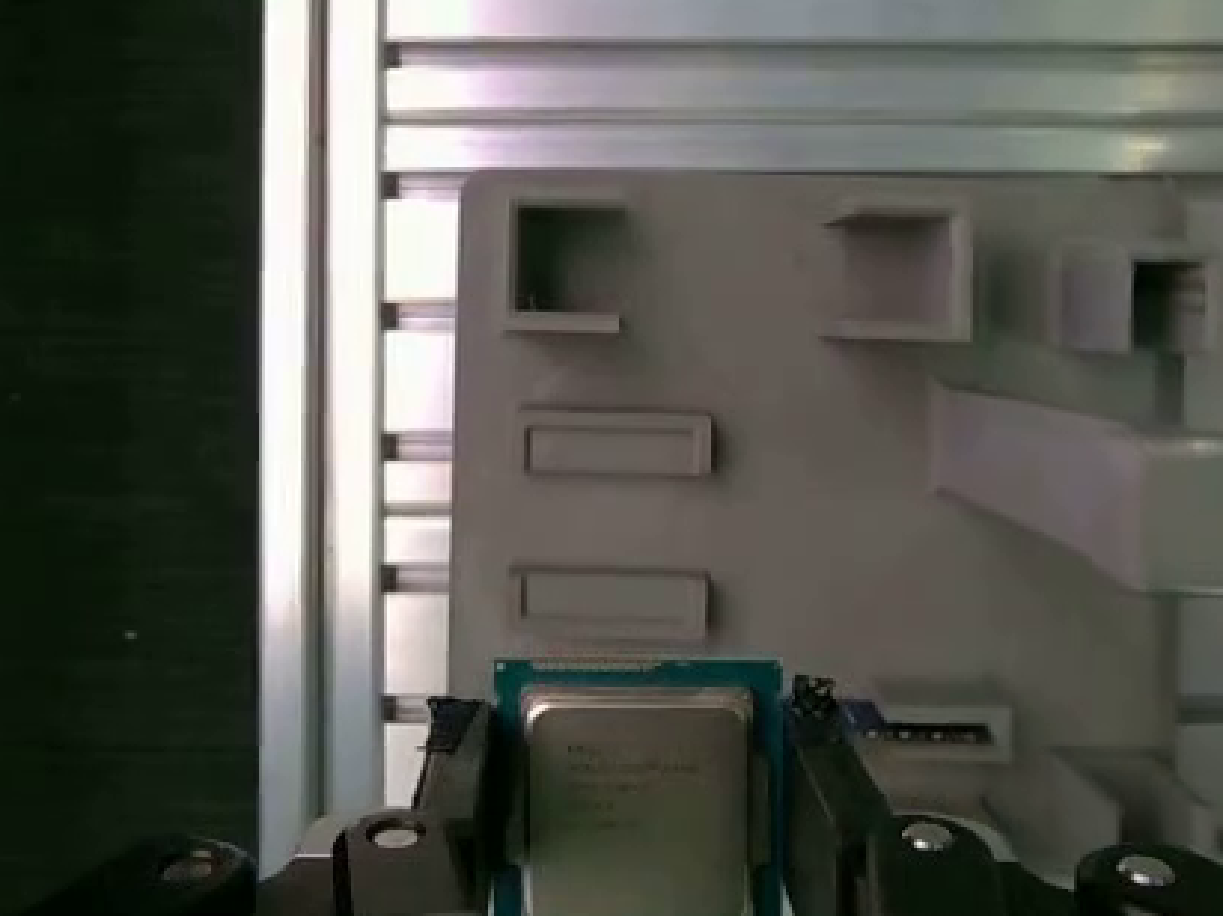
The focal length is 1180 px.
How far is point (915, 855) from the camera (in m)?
0.105
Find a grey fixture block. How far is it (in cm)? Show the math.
Pixel: (1167, 510)
Edges: (1087, 559), (1113, 422)
Size in the image = √((1113 − 1087)² + (559 − 422)²) = 139 px
True size ≈ 2.7 cm
Distance = focal length × true size / size in the image = 1180 × 2.7 / 139 = 22.9 cm
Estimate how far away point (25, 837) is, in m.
1.193
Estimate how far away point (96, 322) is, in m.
1.203
